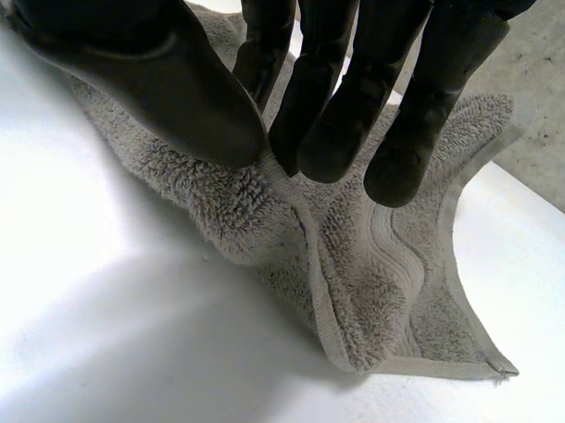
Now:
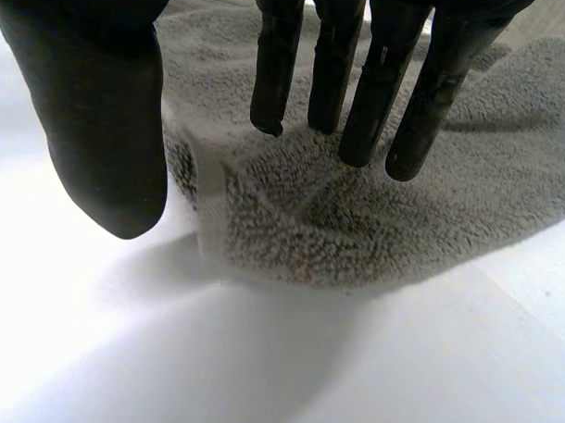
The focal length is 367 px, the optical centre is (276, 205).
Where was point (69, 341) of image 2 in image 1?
out of view
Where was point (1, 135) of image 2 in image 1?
out of view
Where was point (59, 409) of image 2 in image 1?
out of view
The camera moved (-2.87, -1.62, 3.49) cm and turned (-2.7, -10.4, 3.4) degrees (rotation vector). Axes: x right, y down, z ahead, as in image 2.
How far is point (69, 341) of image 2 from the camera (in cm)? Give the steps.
In image 1: out of view, so can't triangulate
Depth ≈ 13.1 cm
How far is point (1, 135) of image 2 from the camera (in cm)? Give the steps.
In image 1: out of view, so can't triangulate
Depth ≈ 18.0 cm
